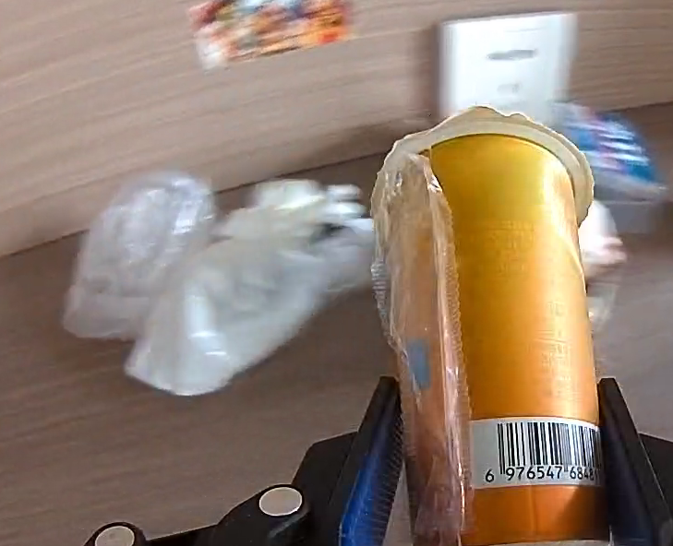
Query: How far from the camera would you say the cup seen at (517, 327) is?
A: 17 cm
B: 10 cm
Result: B: 10 cm
Query: i need the depth for the spot at (256, 249)
A: 11 cm
B: 23 cm
C: 6 cm
D: 3 cm
Result: B: 23 cm
Query: How much more depth does the spot at (606, 79) have than the spot at (565, 365)?
A: 12 cm
B: 27 cm
Result: B: 27 cm
Query: Estimate the camera's range to the spot at (287, 97).
A: 64 cm
B: 9 cm
C: 33 cm
D: 17 cm
Result: C: 33 cm
Query: How much distance lies between the cup seen at (517, 327) and the spot at (565, 365), point to point? A rough figure will do.
Result: 1 cm
Query: How far is the spot at (278, 167) from me, looking through this camera?
A: 225 cm
B: 67 cm
C: 122 cm
D: 36 cm
Result: D: 36 cm
